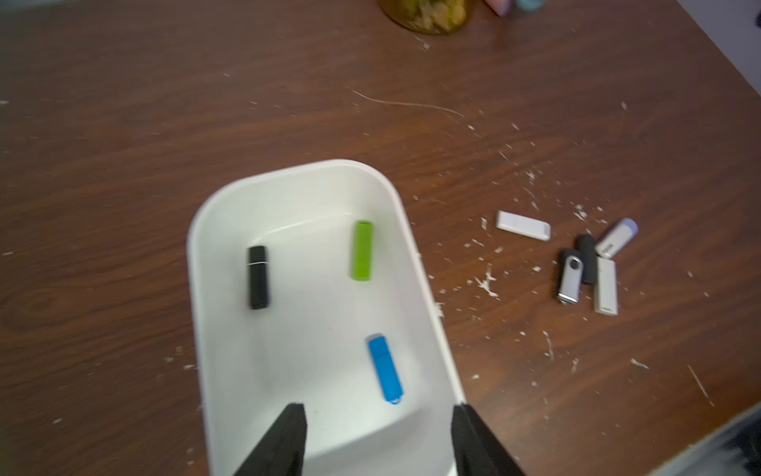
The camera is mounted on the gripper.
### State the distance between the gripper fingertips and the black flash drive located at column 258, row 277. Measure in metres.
around 0.198 m

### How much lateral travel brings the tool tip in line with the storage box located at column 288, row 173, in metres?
0.078 m left

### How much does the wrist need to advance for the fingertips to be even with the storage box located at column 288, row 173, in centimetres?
around 16.8 cm

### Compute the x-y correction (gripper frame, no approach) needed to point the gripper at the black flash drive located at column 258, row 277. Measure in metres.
0.116 m left, 0.046 m down

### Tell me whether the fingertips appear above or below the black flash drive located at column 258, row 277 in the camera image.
below

